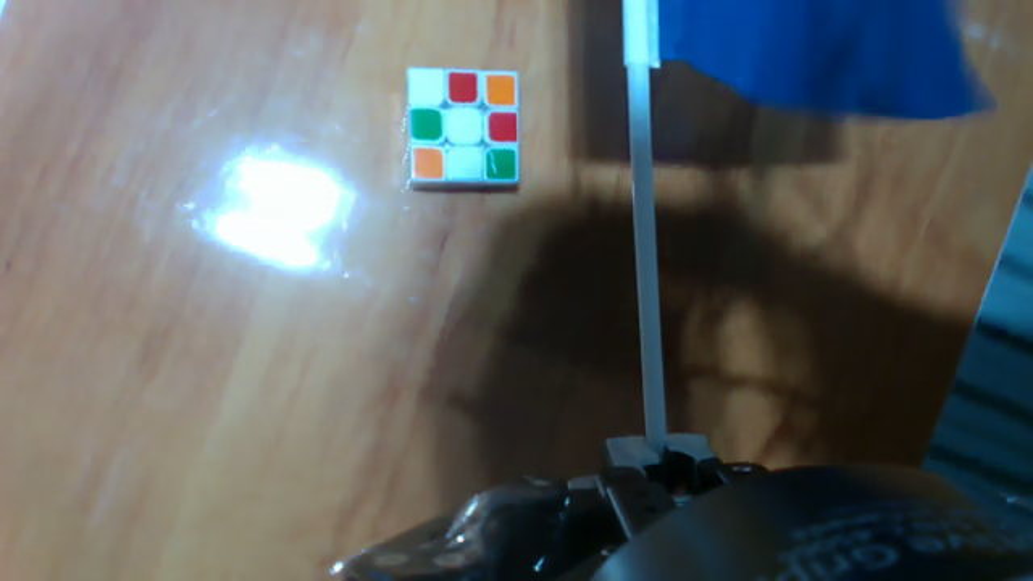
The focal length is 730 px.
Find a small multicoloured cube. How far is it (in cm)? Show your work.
Pixel: (464, 102)
Edges: (463, 70), (463, 186)
Size in the image = 186 - 70 = 116 px
Physical size ≈ 5.7 cm
Depth = focal length · physical size / size in the image = 730 · 5.7 / 116 = 35.9 cm
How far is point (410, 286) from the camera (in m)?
0.420
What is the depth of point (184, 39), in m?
0.387
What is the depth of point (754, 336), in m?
0.465
